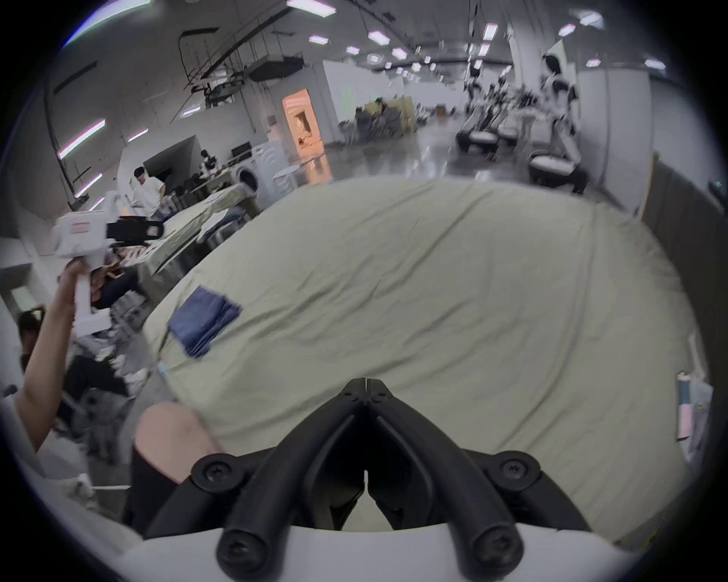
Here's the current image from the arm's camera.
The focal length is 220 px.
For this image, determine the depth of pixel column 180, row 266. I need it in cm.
131.7 centimetres
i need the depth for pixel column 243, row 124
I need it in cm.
522.1 centimetres
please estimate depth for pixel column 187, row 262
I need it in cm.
137.9 centimetres
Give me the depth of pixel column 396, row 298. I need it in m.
0.406 metres
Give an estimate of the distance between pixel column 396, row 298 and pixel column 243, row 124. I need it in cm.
863.8 centimetres
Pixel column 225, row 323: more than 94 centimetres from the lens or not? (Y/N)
N
